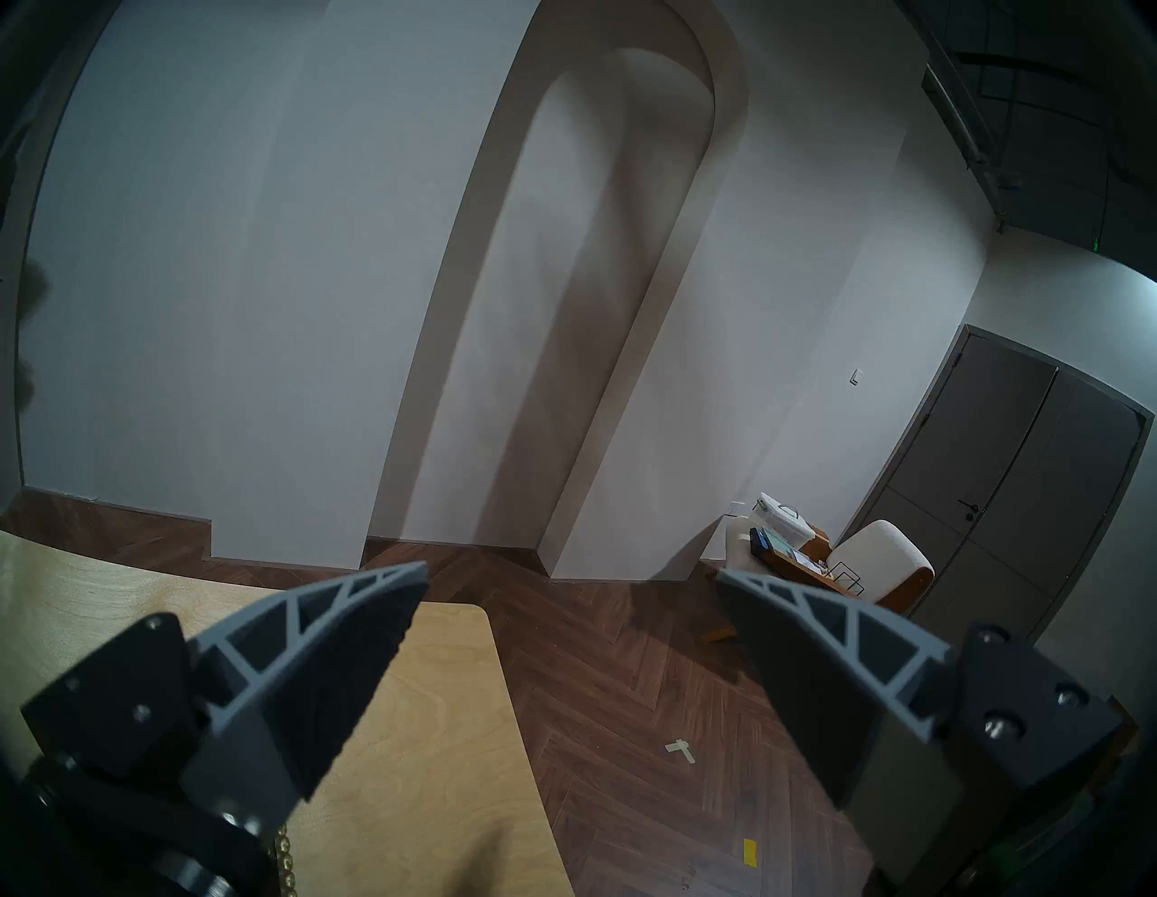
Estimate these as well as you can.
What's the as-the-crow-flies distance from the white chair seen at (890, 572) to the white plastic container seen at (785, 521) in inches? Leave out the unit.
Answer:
19.4
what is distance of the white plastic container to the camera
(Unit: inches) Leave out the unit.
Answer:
78.7
